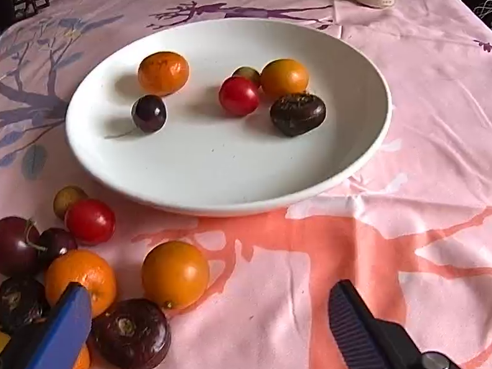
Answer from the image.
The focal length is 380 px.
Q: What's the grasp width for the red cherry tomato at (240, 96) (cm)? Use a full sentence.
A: From the image, the width of the red cherry tomato at (240, 96) is estimated at 3.2 cm.
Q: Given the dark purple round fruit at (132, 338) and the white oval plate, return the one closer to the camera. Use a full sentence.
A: Comparing the dark purple round fruit at (132, 338) and the white oval plate, the smaller distance from the camera belongs to the dark purple round fruit.
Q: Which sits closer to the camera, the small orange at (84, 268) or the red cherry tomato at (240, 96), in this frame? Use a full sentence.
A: Comparing the small orange at (84, 268) and the red cherry tomato at (240, 96), the smaller distance from the camera belongs to the small orange.
